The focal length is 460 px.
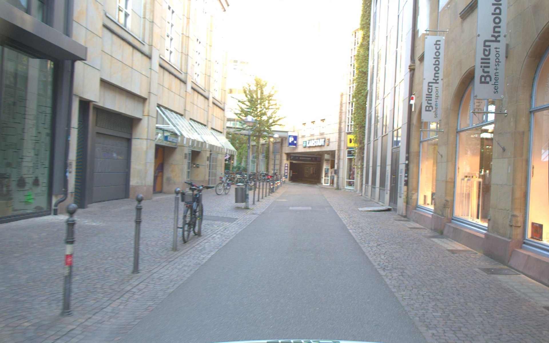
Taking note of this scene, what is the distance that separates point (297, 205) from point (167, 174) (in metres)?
7.35

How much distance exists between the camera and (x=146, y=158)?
18507mm

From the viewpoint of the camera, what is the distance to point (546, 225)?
7.69 meters

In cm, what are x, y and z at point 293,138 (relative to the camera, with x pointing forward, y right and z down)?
(4884, 153, -303)

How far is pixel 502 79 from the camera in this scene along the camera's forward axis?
8119mm

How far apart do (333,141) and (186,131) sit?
21326 mm

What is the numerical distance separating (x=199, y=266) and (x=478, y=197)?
712cm

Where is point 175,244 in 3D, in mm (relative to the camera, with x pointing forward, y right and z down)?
(8620, -1934, 1349)

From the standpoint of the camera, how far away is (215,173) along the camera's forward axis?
33.3m

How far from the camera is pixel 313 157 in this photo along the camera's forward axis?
175 feet

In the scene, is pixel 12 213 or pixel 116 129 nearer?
pixel 12 213

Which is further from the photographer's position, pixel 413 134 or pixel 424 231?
pixel 413 134

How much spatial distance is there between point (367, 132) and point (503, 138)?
65.8ft

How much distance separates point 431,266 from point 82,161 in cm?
1061

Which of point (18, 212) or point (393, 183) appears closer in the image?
point (18, 212)

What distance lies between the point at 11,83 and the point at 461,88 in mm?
11299

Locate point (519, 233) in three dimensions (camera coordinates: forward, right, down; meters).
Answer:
(7.68, 4.01, 1.03)

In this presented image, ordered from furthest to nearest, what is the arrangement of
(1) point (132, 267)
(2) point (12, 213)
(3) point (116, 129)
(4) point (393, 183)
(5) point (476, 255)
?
1. (4) point (393, 183)
2. (3) point (116, 129)
3. (2) point (12, 213)
4. (5) point (476, 255)
5. (1) point (132, 267)

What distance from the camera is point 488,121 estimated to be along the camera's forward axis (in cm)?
969

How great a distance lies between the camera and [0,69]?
31.6 feet

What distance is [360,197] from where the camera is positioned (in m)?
27.0

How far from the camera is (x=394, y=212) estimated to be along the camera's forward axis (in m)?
17.5

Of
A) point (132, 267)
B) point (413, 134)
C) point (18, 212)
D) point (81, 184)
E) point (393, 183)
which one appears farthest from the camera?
point (393, 183)
